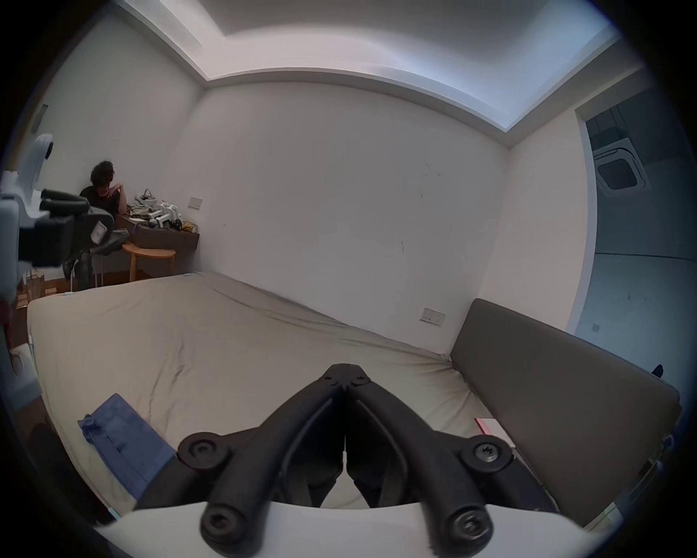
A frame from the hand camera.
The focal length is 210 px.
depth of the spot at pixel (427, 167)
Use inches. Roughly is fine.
51 in.

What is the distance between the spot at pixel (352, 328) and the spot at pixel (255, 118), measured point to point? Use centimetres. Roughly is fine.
195 cm.

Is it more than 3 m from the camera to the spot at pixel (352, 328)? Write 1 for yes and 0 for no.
0

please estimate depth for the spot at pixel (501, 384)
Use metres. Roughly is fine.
0.75 m.

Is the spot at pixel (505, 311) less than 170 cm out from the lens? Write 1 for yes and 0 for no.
1

